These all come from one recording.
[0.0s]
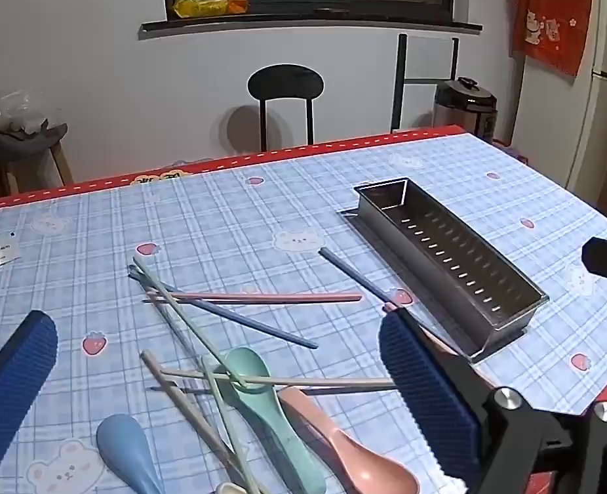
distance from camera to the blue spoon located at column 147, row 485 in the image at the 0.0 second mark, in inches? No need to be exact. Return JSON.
{"answer_in": 9}
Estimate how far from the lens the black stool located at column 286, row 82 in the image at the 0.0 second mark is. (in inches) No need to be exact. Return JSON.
{"answer_in": 48}
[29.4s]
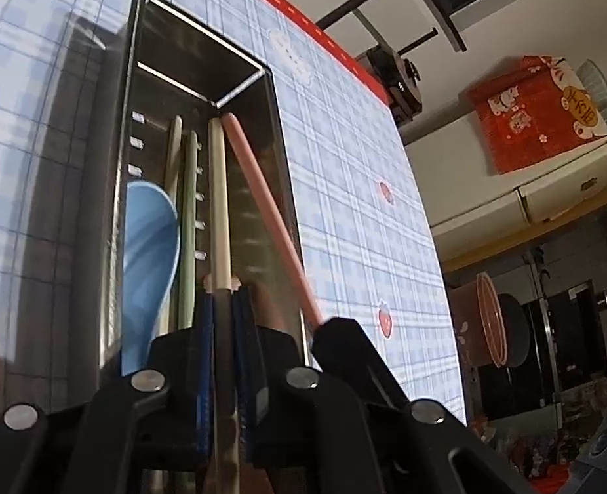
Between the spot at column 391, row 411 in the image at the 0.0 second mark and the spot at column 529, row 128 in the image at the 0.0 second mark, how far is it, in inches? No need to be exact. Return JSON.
{"answer_in": 80}
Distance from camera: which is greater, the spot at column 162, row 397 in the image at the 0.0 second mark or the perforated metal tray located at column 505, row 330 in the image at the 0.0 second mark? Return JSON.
{"answer": "perforated metal tray located at column 505, row 330 in the image at the 0.0 second mark"}
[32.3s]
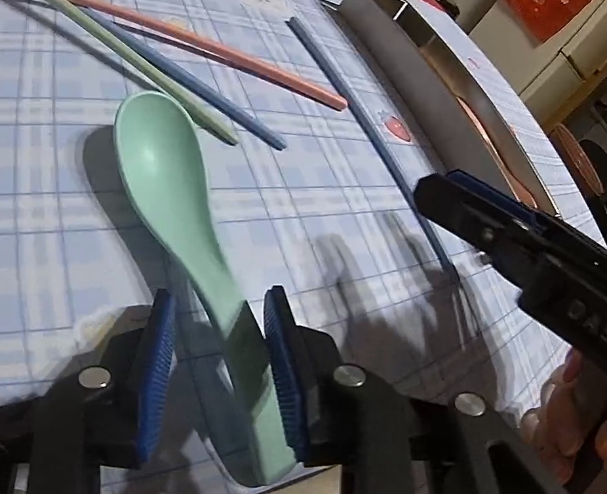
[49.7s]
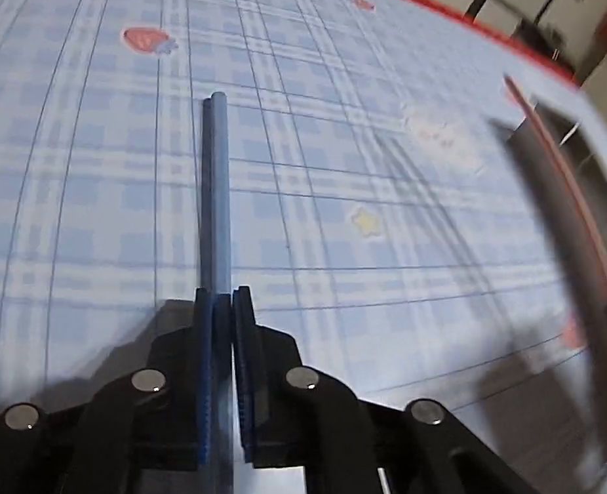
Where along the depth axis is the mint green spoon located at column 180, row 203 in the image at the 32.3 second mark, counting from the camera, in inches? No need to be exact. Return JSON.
{"answer_in": 5}
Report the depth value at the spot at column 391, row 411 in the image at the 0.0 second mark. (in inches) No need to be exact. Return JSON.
{"answer_in": 13}
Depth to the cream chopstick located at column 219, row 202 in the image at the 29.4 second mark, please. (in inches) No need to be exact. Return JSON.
{"answer_in": 6}
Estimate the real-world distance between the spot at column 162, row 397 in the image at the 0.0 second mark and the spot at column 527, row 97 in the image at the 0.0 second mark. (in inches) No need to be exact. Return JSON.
{"answer_in": 85}
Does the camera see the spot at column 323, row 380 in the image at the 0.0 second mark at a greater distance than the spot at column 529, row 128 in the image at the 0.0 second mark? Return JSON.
{"answer": false}
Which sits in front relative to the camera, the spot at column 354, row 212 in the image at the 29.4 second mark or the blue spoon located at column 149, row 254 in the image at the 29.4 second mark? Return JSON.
{"answer": "blue spoon located at column 149, row 254 in the image at the 29.4 second mark"}
